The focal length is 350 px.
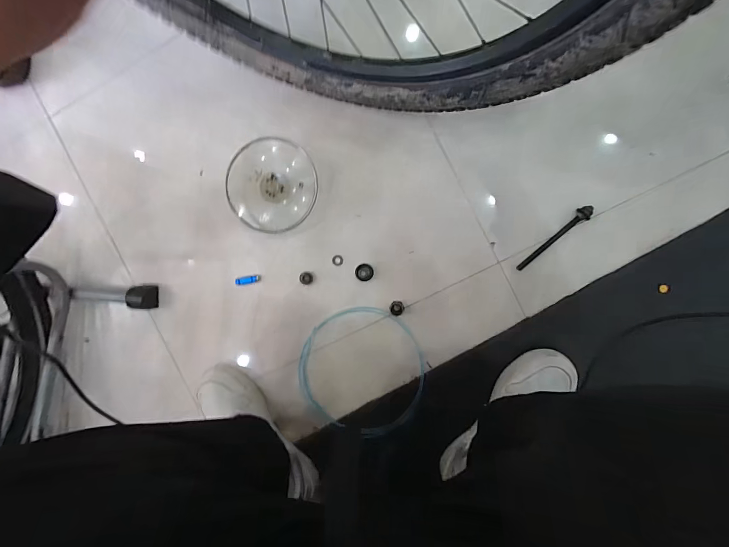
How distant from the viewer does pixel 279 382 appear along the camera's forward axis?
621 mm

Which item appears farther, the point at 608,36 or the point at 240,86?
the point at 240,86

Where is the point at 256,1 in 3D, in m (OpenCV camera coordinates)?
(-0.141, -0.356, 0.451)

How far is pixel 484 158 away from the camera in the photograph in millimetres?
571

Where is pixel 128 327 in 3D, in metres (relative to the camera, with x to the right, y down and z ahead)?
(-0.443, 0.101, 0.652)

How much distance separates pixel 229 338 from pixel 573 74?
0.624 meters

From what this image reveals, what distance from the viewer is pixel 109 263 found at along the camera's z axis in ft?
2.153

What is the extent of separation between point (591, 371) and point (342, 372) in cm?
37.5

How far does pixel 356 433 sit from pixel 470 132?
1.791 ft

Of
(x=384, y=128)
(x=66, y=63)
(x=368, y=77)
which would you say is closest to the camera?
(x=368, y=77)

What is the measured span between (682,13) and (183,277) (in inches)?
28.30

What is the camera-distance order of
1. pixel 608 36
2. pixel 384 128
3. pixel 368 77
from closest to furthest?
pixel 608 36
pixel 368 77
pixel 384 128

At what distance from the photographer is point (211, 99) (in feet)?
1.992

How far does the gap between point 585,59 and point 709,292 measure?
0.402 m

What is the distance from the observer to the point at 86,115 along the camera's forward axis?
63.9 cm

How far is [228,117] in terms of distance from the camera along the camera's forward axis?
603 mm

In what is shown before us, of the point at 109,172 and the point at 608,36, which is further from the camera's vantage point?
the point at 109,172

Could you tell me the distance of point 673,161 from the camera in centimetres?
53.2

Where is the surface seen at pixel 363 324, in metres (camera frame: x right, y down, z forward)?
(-0.002, 0.089, 0.600)

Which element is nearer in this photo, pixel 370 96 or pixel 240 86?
pixel 370 96

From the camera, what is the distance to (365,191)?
1.943 ft

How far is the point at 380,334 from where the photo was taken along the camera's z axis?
1.958ft

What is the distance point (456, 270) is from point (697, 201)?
37.4 centimetres
